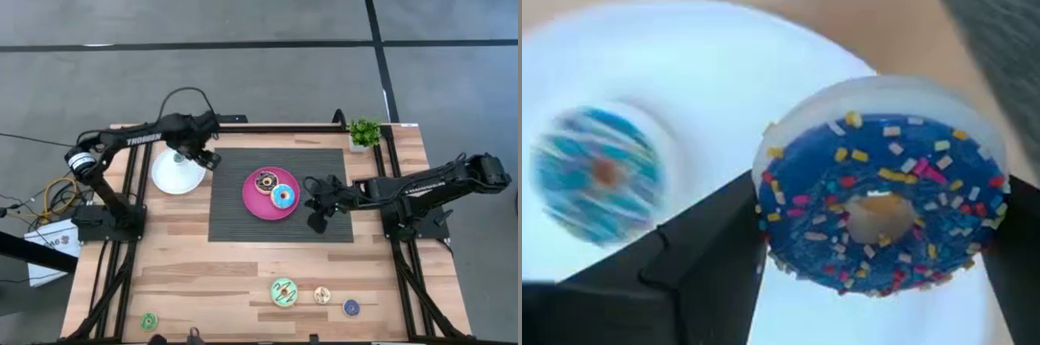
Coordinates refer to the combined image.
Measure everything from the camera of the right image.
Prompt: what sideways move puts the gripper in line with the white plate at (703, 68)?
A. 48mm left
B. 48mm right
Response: A.

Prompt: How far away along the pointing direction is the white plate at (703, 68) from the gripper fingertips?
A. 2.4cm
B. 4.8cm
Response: B.

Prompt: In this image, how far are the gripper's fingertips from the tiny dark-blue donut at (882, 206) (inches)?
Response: 0.8in.

